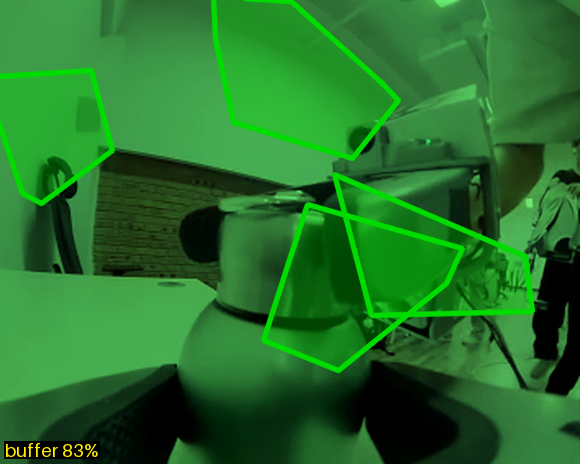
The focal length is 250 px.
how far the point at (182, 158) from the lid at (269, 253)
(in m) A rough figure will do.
1.9 meters
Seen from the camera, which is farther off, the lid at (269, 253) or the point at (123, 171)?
the point at (123, 171)
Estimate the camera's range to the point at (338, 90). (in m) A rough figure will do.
2.8 meters
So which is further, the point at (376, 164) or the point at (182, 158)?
the point at (182, 158)
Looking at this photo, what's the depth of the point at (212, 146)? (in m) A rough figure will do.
1.9 meters
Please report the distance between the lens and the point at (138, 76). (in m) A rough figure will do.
1.5 meters
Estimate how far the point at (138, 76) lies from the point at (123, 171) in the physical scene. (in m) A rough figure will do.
0.7 meters
